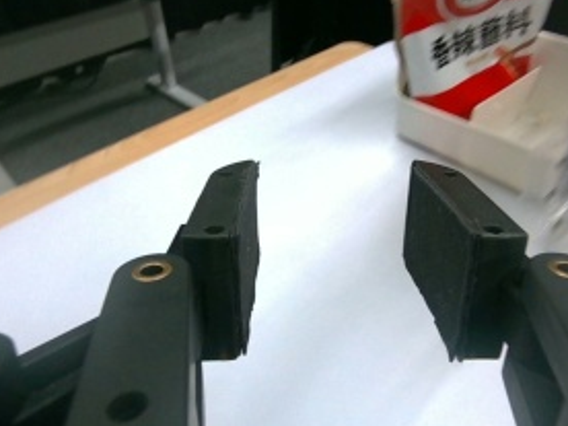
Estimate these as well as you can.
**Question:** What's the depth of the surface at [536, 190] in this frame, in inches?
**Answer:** 14.8

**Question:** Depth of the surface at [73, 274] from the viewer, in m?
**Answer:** 0.340

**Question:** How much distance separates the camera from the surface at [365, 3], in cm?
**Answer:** 137.2

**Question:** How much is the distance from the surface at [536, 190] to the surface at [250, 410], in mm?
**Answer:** 297

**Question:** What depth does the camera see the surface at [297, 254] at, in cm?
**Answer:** 34.9

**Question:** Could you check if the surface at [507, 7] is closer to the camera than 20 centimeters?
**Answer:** No

